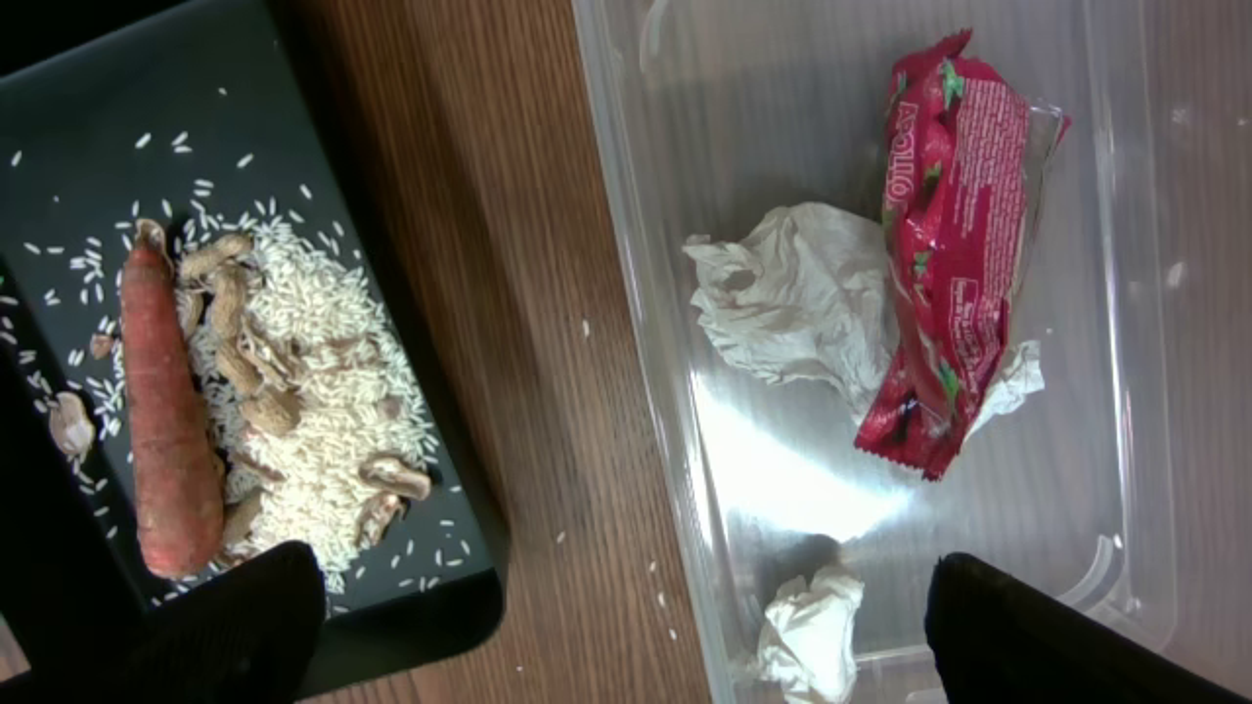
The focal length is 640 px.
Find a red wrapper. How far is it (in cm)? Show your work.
Location: (959, 118)
Edge pixels: (926, 475), (968, 59)
Span in pixels = √((968 − 926)² + (475 − 59)²) = 418 px
True span ≈ 13.0 cm
Depth = focal length × true span ÷ span in pixels = 640 × 13.0 ÷ 418 = 19.9 cm
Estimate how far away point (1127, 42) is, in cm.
22.7
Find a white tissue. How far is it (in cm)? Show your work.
Location: (806, 661)
Edge pixels: (761, 630), (852, 637)
Span in pixels = √((852 − 761)² + (637 − 630)²) = 91 px
True span ≈ 3.4 cm
Depth = focal length × true span ÷ span in pixels = 640 × 3.4 ÷ 91 = 23.9 cm
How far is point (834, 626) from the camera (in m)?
0.24
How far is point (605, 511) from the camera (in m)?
0.27
